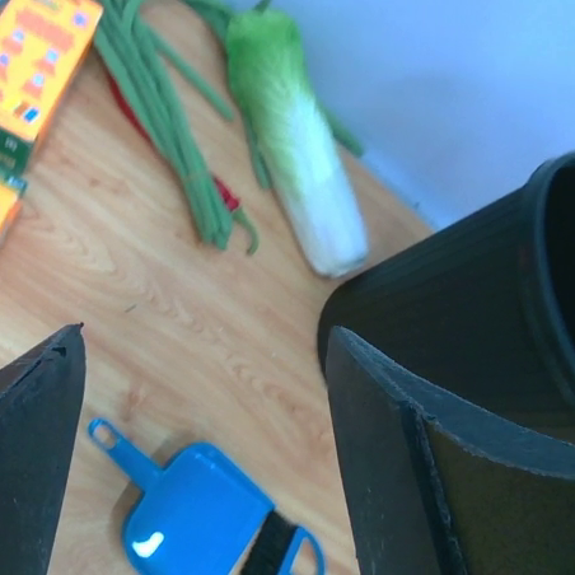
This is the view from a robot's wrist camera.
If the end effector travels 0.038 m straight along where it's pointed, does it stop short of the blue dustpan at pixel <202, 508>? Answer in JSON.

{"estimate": true}

